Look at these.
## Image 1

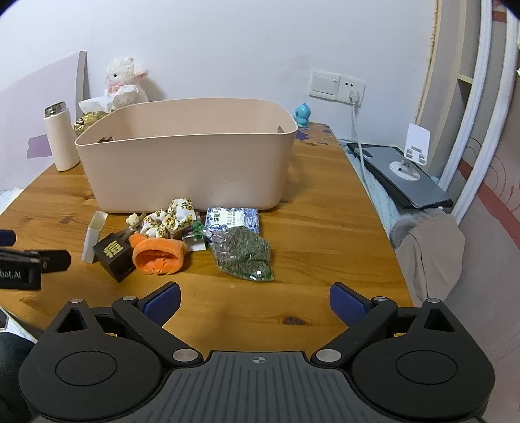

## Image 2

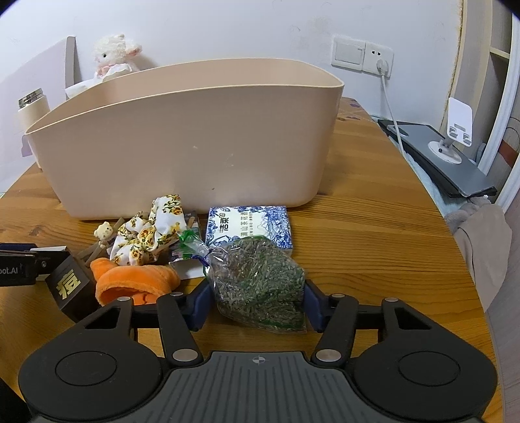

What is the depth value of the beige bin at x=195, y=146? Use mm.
155

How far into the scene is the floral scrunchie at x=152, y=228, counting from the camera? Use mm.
151

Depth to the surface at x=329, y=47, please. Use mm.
475

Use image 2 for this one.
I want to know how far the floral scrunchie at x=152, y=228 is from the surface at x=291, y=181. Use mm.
111

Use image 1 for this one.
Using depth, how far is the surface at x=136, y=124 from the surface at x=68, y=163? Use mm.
200

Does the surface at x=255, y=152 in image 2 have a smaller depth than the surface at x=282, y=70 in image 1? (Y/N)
Y

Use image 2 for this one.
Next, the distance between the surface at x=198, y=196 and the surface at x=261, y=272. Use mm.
95

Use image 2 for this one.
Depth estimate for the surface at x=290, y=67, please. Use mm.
266

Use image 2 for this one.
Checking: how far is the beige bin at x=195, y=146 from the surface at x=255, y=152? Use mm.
42

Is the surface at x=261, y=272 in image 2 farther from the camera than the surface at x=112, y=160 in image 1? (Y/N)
N

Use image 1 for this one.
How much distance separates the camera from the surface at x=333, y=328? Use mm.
210

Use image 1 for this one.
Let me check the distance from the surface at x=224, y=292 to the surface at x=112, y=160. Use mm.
197

